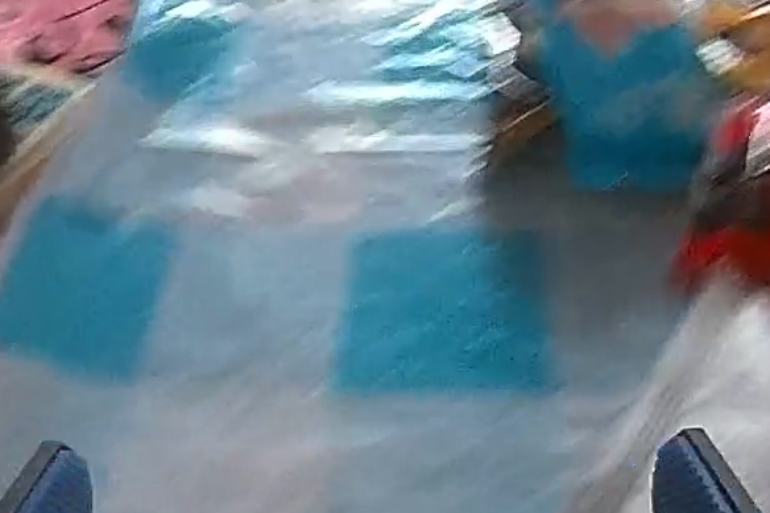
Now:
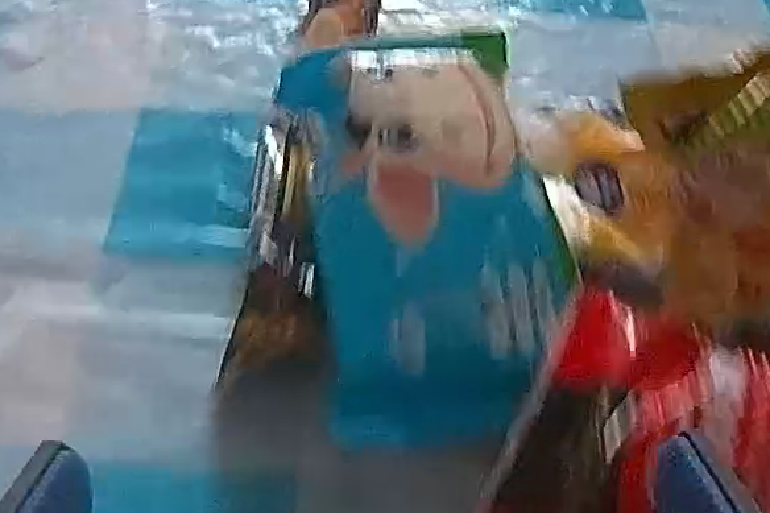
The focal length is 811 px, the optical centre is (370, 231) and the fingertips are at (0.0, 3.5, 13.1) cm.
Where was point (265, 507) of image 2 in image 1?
[522, 251]
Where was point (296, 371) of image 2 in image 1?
[532, 166]
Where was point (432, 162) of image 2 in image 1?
[617, 10]
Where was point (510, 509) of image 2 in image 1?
[706, 230]
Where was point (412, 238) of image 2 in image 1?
[611, 53]
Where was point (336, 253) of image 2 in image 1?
[559, 65]
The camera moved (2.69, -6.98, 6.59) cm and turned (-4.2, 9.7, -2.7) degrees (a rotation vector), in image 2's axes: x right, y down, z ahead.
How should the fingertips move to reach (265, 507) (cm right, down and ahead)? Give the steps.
Same point in image 1: (522, 251)
Lens distortion: small
Without the rotation = (522, 251) rotated by (4.2, -9.7, 2.7) degrees = (383, 195)
Disparity in y = 195 − 507 = -312 px
Pixels from centre = 195 − 231 = -36 px
Depth = (focal length × move down − pixels from centre × move ahead) ÷ disparity = (811 × (-6.98) − (-36) × 6.59) ÷ (-312) = (-5660.78 − (-237.24)) ÷ (-312) = -5423.54 ÷ (-312) = 17.4 cm
Right of the camera ≈ -2.4 cm
Down from the camera ≈ 6.2 cm
From the fingertips = (right, down, depth) − fingertips = (-2.4, 6.2, 17.4) − (0.0, 3.5, 13.1) = (-2.4, 2.7, 4.3) cm
If I closed now, would that point be between the fingertips? no
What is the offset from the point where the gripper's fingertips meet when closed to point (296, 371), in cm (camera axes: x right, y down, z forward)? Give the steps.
Same point in image 1: (532, 166)
Lens distortion: small
Without the rotation = (532, 166) rotated by (4.2, -9.7, 2.7) degrees = (398, 112)
Disparity in y = 112 − 371 = -259 px
Pixels from centre = 112 − 231 = -119 px
Depth = (focal length × move down − pixels from centre × move ahead) ÷ disparity = (811 × (-6.98) − (-119) × 6.59) ÷ (-259) = (-5660.78 − (-784.21)) ÷ (-259) = -4876.57 ÷ (-259) = 18.8 cm
Right of the camera = (x − centre x) × depth ÷ focal length = (296 − 370) × 18.8 ÷ 811 = -1.7 cm
Down from the camera = (y − centre y) × depth ÷ focal length = (371 − 231) × 18.8 ÷ 811 = 3.2 cm
From the fingertips = (right, down, depth) − fingertips = (-1.7, 3.2, 18.8) − (0.0, 3.5, 13.1) = (-1.7, -0.3, 5.7) cm
If I closed now, would that point be between the fingertips? no
